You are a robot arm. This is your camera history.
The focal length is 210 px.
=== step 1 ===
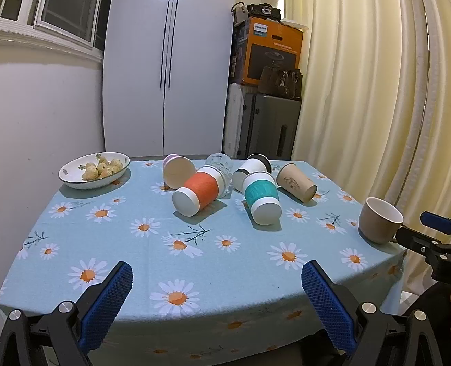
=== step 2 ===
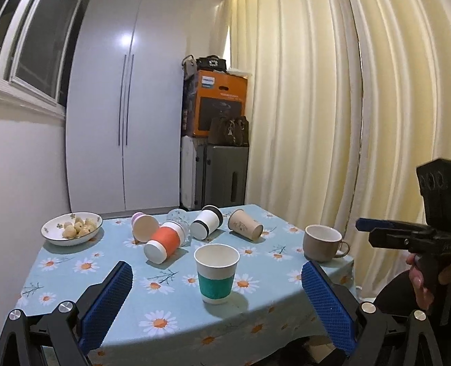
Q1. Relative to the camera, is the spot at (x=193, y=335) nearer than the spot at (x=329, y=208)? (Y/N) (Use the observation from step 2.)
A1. Y.

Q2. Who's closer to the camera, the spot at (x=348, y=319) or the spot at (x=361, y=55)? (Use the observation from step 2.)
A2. That would be the spot at (x=348, y=319).

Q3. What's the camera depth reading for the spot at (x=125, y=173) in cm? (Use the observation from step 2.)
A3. Depth: 165.1 centimetres.

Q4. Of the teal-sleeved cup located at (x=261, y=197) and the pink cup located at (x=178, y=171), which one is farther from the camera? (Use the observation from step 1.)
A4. It would be the pink cup.

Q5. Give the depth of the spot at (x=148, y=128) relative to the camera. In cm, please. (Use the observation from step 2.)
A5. I'd say 166.2 centimetres.

